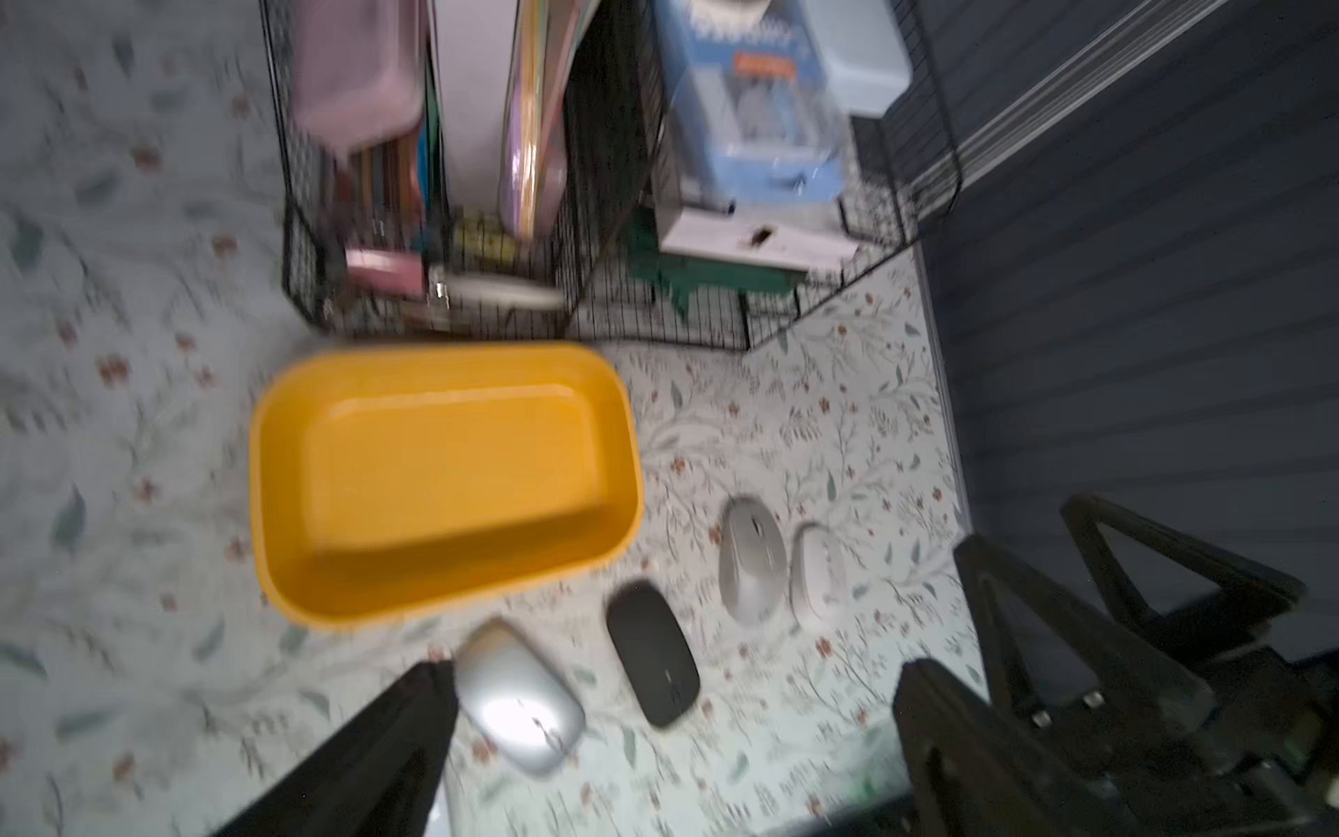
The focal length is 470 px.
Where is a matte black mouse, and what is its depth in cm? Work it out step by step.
Pixel: (657, 664)
Opposite edges: (623, 665), (684, 639)
Apparent size = sqrt((684 - 623)**2 + (665 - 639)**2) = 66 px
Real size ~ 5.7 cm
Distance = focal length * real size / apparent size = 470 * 5.7 / 66 = 40.6 cm
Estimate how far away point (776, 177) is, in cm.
28.4
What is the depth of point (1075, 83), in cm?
53.9
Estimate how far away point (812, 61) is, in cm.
31.2
